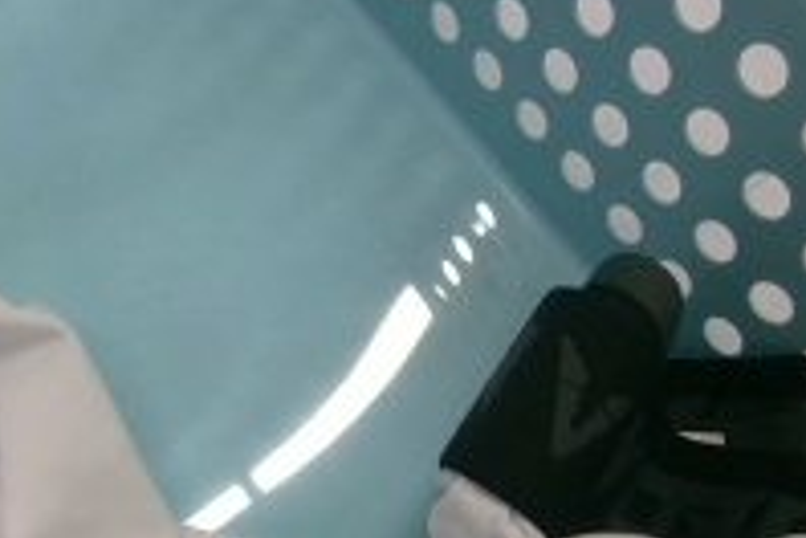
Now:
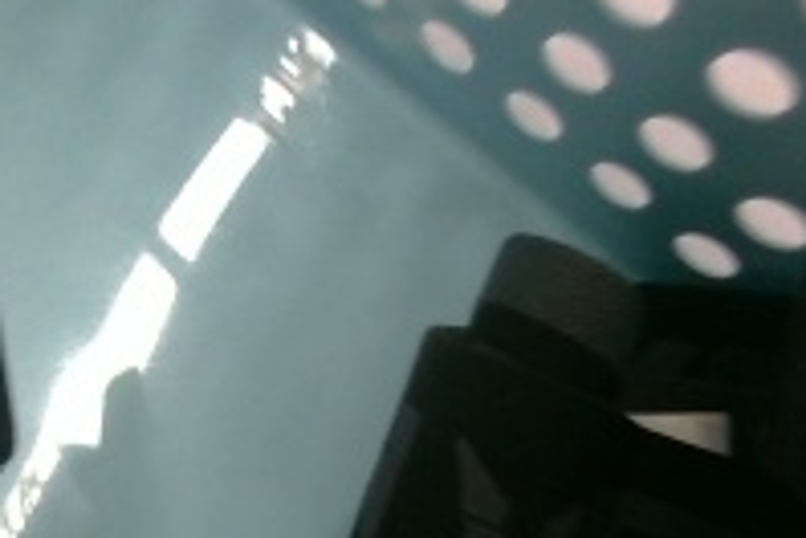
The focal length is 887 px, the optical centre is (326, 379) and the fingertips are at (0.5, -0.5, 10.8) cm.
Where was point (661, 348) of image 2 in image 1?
[684, 401]
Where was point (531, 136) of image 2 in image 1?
[618, 242]
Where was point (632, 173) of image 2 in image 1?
[682, 269]
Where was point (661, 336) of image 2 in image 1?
[687, 393]
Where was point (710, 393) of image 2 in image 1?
[715, 423]
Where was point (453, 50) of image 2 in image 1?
[581, 172]
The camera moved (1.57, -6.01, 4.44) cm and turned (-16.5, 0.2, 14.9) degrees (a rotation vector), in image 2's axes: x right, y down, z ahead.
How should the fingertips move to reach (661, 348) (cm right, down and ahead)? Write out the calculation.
Same point in image 1: (684, 401)
Lens distortion: small
Without the rotation = (684, 401) rotated by (16.5, -0.2, -14.9) degrees = (658, 44)
Disparity in y = 44 - 348 = -304 px
Pixels from centre = 44 - 379 = -335 px
Depth = (focal length × move down - pixels from centre × move ahead) / disparity = (887 × (-6.01) - (-335) × 4.44) / (-304) = (-5330.87 - (-1487.4)) / (-304) = -3843.47 / (-304) = 12.6 cm
Right of the camera = (x - centre x) × depth / focal length = (661 - 326) × 12.6 / 887 = 4.8 cm
Down from the camera = (y - centre y) × depth / focal length = (348 - 379) × 12.6 / 887 = -0.4 cm
Offset = (right, down, depth) - fingertips = (4.8, -0.4, 12.6) - (0.5, -0.5, 10.8) = (4.3, 0.1, 1.8) cm
Between the fingers? no
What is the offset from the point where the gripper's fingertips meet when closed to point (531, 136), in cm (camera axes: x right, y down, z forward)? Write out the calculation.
Same point in image 1: (618, 242)
Lens distortion: small
Without the rotation = (618, 242) rotated by (16.5, -0.2, -14.9) degrees = (560, -118)
Disparity in y = -118 - 136 = -254 px
Pixels from centre = -118 - 379 = -497 px
Depth = (focal length × move down - pixels from centre × move ahead) / disparity = (887 × (-6.01) - (-497) × 4.44) / (-254) = (-5330.87 - (-2206.68)) / (-254) = -3124.19 / (-254) = 12.3 cm
Right of the camera = (x - centre x) × depth / focal length = (531 - 326) × 12.3 / 887 = 2.8 cm
Down from the camera = (y - centre y) × depth / focal length = (136 - 379) × 12.3 / 887 = -3.4 cm
Offset = (right, down, depth) - fingertips = (2.8, -3.4, 12.3) - (0.5, -0.5, 10.8) = (2.3, -2.9, 1.5) cm
Between the fingers? no
